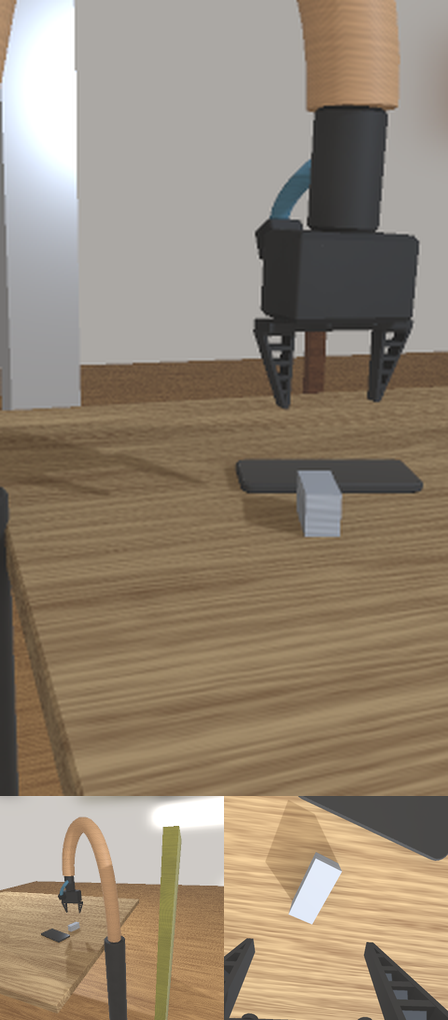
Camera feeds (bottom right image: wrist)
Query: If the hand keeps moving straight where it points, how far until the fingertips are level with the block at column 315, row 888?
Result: 2.3 in.
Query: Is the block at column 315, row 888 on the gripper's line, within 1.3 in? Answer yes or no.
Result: Yes.
